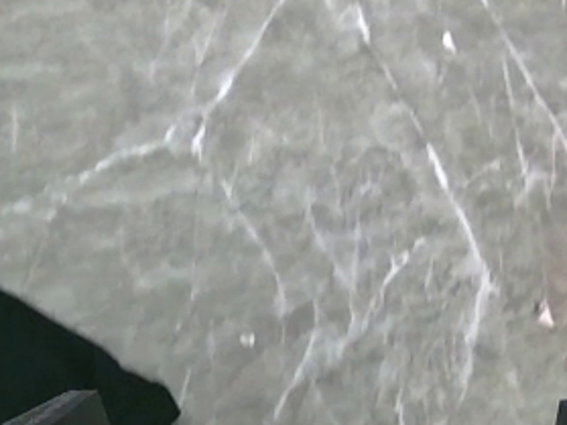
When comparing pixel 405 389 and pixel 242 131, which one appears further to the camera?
pixel 242 131

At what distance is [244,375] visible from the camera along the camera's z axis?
15.72 inches

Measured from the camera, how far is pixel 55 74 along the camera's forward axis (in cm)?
46.2

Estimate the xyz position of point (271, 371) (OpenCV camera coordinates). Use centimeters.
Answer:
(-0.6, 8.1, 40.3)

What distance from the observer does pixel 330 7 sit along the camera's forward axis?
1.740ft

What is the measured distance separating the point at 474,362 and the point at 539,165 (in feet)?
0.489

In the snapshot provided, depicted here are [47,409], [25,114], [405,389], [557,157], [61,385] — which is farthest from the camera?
[557,157]

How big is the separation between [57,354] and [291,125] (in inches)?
7.62

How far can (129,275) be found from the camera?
0.413 meters

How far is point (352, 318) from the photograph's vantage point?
42.7 centimetres

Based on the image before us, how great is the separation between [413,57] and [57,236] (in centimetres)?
25.3

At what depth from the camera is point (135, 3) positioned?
498 mm

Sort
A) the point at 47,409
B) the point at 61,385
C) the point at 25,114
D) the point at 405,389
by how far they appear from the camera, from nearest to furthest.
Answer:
the point at 47,409 → the point at 61,385 → the point at 405,389 → the point at 25,114

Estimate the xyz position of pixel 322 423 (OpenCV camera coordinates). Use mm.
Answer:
(20, 107, 395)

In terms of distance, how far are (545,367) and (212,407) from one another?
191 millimetres

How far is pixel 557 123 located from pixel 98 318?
1.056 ft

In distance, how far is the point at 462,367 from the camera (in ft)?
1.398

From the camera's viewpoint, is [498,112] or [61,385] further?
[498,112]

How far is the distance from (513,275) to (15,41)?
1.017ft

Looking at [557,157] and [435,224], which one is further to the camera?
[557,157]

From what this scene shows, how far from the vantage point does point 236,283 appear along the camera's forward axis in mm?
423

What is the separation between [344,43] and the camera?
518 mm

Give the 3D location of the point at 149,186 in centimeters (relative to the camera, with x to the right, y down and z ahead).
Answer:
(-7.1, -1.3, 44.0)
